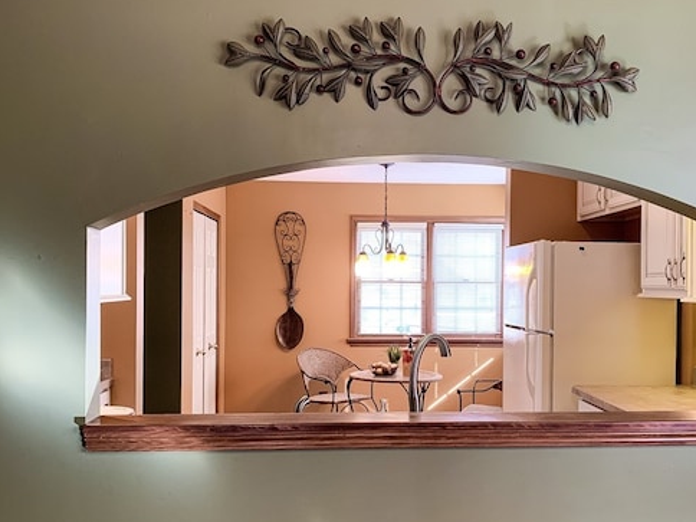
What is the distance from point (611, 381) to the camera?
317 cm

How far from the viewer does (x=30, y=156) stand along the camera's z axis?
1668mm

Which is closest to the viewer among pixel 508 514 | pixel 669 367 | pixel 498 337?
pixel 508 514

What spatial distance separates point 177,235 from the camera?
4.12 meters

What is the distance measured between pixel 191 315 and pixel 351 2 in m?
3.19

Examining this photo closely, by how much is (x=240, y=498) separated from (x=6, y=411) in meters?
0.64

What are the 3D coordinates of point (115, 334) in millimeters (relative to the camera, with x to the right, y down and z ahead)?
(-1236, 394, 3448)

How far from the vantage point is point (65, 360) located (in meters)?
1.65

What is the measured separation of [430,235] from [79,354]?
15.4 ft

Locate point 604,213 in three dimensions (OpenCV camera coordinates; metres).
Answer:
(1.41, -0.26, 3.41)

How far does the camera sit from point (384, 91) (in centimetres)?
166

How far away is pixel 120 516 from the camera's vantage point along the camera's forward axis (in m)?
1.64

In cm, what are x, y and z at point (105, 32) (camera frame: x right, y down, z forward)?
(-61, -58, 168)

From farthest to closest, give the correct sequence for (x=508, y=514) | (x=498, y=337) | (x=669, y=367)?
1. (x=498, y=337)
2. (x=669, y=367)
3. (x=508, y=514)

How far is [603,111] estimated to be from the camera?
5.43 ft

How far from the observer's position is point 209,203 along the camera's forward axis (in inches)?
206

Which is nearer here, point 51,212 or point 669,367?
point 51,212

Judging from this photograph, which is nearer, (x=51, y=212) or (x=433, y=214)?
(x=51, y=212)

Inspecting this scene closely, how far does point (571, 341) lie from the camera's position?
3185 millimetres

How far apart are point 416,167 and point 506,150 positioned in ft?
11.8

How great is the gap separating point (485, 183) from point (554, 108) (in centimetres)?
442

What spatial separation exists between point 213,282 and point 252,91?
4067 millimetres

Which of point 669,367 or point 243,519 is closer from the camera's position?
point 243,519
